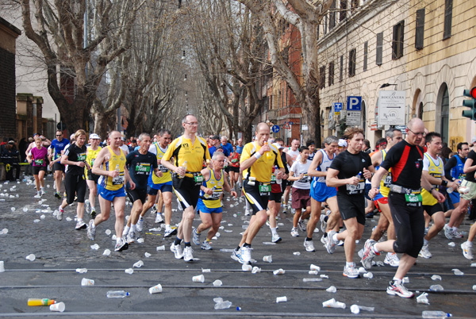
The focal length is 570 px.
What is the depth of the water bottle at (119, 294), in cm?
602.0
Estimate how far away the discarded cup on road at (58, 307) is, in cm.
544.9
